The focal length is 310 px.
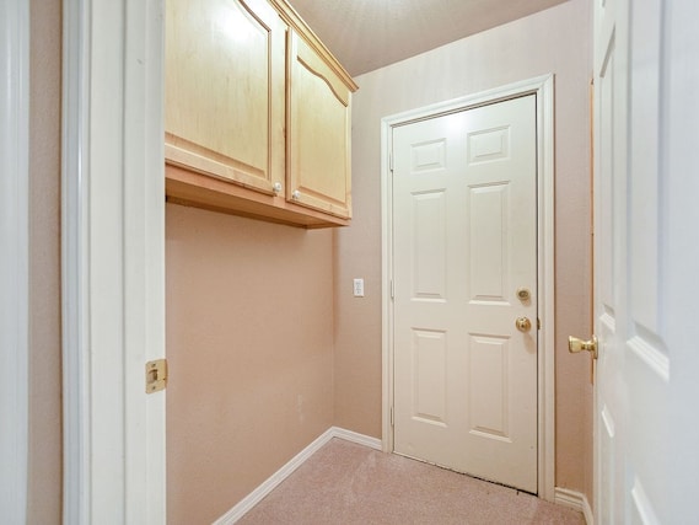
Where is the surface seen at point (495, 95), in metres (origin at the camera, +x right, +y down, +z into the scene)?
(0.81, -0.92, 1.70)

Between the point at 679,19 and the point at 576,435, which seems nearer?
the point at 679,19

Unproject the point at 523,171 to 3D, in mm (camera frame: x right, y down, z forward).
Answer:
(937, -488, 1646)

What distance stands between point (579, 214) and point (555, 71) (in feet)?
2.46

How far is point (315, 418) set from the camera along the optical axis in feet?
6.60

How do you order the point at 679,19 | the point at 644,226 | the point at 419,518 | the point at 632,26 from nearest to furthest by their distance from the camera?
the point at 679,19
the point at 644,226
the point at 632,26
the point at 419,518

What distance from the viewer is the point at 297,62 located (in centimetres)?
131

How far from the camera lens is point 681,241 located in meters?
0.31

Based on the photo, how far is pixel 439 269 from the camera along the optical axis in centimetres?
187

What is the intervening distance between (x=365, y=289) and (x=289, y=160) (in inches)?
43.1

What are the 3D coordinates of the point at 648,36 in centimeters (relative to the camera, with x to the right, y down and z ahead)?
(42, -31, 43)

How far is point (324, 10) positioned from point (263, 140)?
3.12 ft

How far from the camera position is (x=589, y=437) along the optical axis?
145 centimetres

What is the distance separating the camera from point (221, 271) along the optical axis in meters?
1.42

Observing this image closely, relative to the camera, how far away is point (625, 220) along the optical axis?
0.52 m

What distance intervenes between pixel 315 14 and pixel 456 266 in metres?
1.55

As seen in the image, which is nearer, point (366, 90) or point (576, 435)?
point (576, 435)

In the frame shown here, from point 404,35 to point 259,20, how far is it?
984 millimetres

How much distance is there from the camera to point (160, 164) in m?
0.61

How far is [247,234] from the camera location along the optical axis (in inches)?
61.0

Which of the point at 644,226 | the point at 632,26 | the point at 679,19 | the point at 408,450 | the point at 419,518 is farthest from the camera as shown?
the point at 408,450

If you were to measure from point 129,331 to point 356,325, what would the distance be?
166cm
